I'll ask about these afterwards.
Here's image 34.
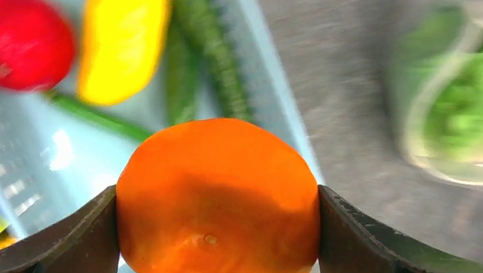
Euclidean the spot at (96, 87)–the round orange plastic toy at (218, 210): 19.6 cm
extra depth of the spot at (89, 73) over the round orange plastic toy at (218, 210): 15.0 cm
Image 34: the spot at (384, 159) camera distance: 40.5 cm
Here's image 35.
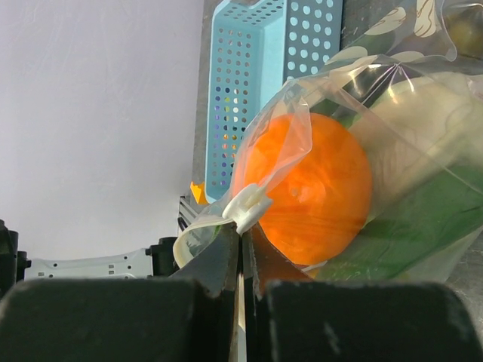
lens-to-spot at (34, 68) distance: 72.1 cm
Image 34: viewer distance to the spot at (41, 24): 23.4 cm
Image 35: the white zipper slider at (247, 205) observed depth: 12.5 cm
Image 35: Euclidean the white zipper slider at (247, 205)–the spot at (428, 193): 9.4 cm
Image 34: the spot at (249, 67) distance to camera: 29.6 cm
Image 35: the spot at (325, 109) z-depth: 15.7 cm
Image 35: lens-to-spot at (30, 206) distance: 77.9 cm
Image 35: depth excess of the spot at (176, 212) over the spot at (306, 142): 80.6 cm
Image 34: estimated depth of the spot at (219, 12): 29.5 cm
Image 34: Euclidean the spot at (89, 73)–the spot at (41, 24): 4.6 cm
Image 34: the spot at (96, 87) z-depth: 26.7 cm
